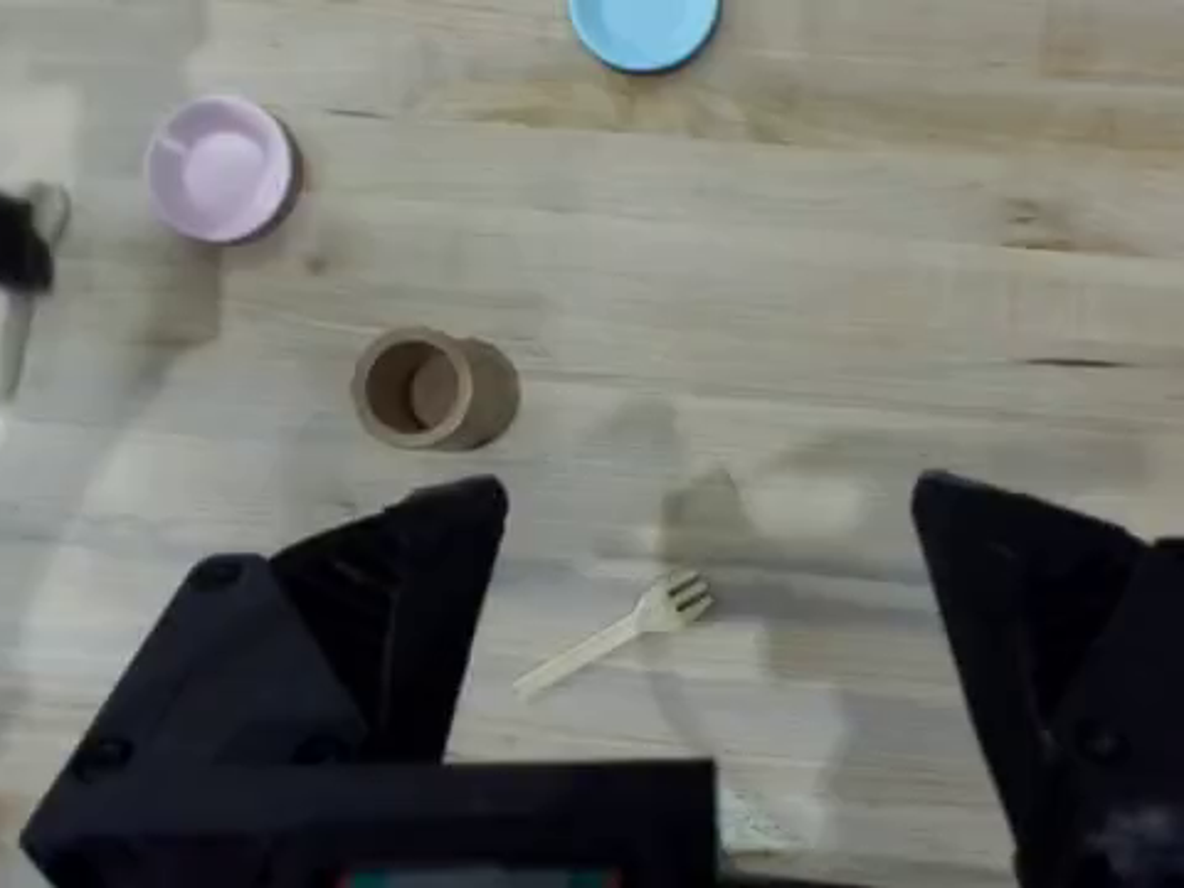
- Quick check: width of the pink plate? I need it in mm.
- 84 millimetres
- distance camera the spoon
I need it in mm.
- 491 millimetres
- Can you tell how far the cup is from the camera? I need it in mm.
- 460 millimetres
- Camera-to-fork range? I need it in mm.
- 467 millimetres
